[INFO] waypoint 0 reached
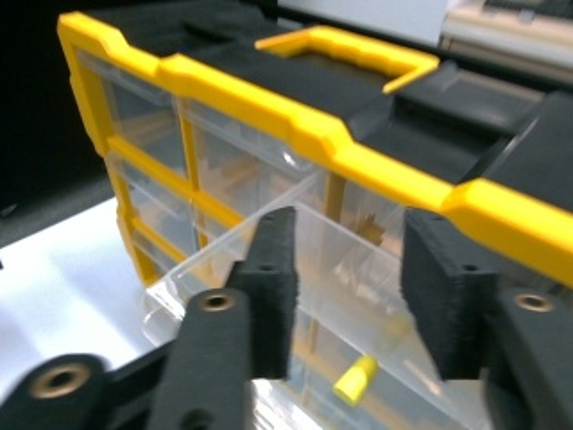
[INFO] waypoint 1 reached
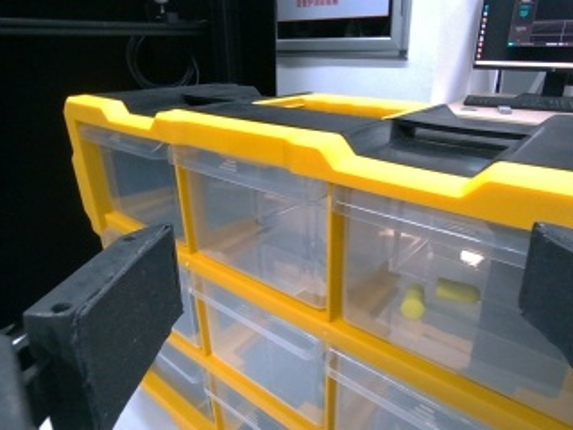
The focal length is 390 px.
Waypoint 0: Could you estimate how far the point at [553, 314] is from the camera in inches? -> 2.5
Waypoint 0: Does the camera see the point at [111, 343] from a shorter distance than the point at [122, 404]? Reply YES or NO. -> NO
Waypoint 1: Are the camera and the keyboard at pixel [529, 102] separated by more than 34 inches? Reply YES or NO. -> YES
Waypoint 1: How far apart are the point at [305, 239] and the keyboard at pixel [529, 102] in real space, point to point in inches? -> 60.5
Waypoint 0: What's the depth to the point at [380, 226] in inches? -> 7.4
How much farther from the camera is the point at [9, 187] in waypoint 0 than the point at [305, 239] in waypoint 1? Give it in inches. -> 46.3
